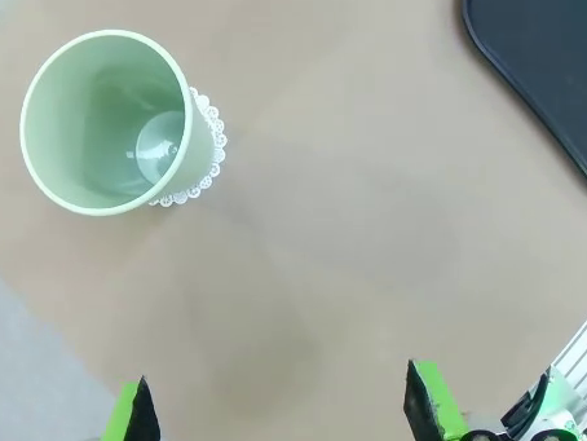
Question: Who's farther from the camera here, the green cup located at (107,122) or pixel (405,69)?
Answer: pixel (405,69)

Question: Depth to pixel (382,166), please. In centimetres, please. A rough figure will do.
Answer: ~36 centimeters

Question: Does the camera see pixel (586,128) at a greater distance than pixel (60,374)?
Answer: nope

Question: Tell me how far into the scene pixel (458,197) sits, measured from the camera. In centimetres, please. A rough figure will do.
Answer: ~36 centimeters

